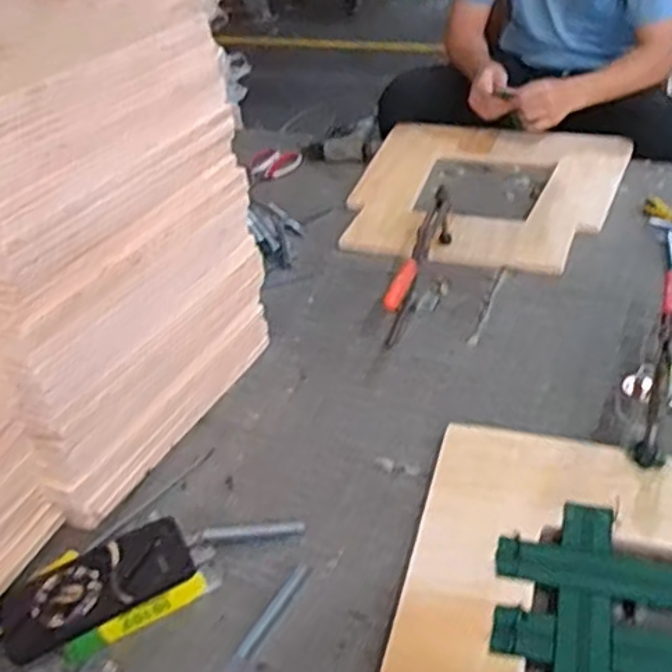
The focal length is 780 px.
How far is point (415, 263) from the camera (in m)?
1.133
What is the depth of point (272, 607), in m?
0.737
